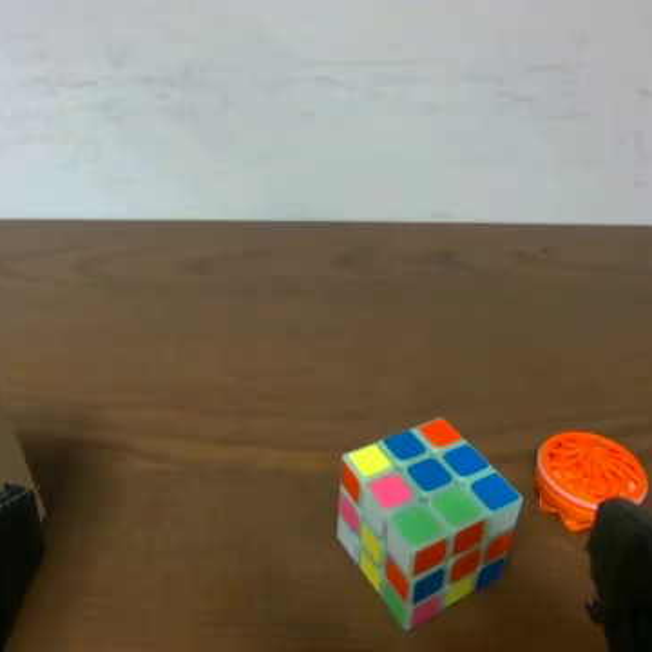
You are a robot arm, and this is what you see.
does the gripper need to shift left to line up with the colourful puzzle cube @ 433,522
Yes or no?
No.
Could you estimate how far the colourful puzzle cube @ 433,522 is from the camera? Roughly is fine. Write numbers in words.
Twenty-three centimetres.
